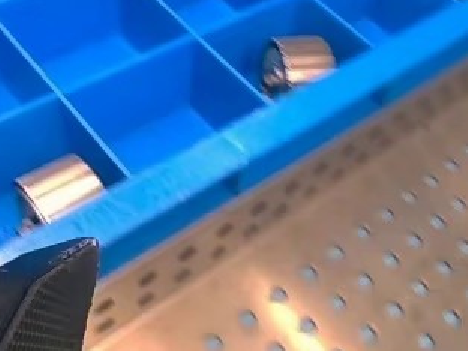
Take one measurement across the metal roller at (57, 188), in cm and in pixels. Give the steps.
Physical size ~ 2.4 cm
Edges: (23, 205), (94, 171)
Apparent size = sqrt((94 - 23)**2 + (205 - 171)**2) = 79 px
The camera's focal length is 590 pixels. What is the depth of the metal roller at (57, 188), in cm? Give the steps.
Distance from the camera = focal length * physical size / apparent size = 590 * 2.4 / 79 = 17.9 cm
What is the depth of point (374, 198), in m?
0.250
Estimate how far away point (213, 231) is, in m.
0.195
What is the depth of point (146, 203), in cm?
16.2
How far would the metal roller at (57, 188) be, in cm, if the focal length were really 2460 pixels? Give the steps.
Distance from the camera = focal length * physical size / apparent size = 2460 * 2.4 / 79 = 74.7 cm
